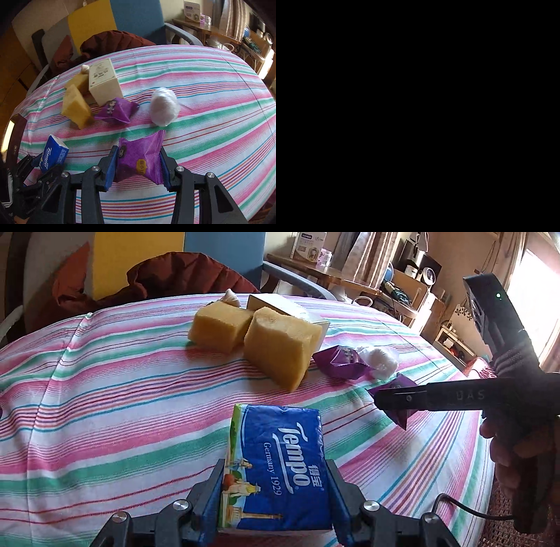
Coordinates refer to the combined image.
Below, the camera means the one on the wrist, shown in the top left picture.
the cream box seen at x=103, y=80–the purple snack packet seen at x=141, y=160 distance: 13.9 cm
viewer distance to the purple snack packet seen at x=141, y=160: 9.1 cm
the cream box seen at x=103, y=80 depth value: 16.2 cm
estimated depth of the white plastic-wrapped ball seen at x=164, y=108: 14.1 cm
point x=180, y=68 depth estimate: 22.3 cm
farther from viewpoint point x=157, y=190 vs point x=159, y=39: point x=159, y=39
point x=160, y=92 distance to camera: 16.0 cm
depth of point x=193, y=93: 18.3 cm
